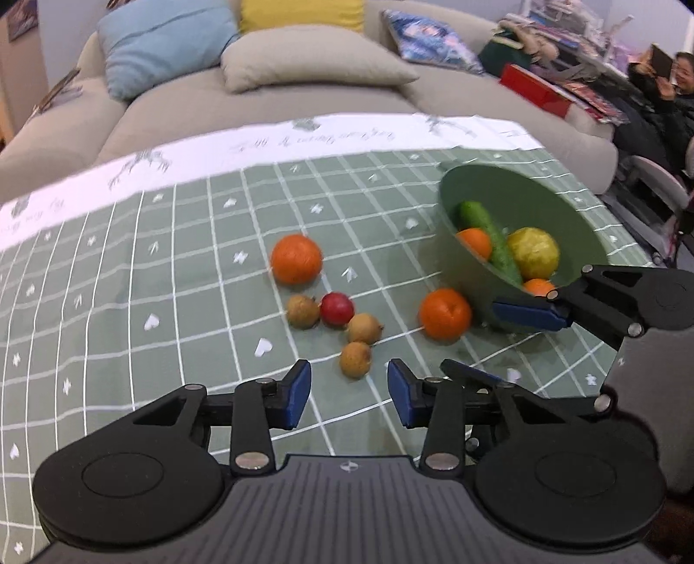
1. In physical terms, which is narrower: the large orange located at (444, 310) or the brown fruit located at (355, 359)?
the brown fruit
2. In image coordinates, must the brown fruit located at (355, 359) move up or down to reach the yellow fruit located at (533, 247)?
up
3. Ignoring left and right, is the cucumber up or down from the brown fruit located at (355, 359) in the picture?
up
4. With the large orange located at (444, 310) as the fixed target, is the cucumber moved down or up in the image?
down
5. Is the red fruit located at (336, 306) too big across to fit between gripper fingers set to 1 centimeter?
yes
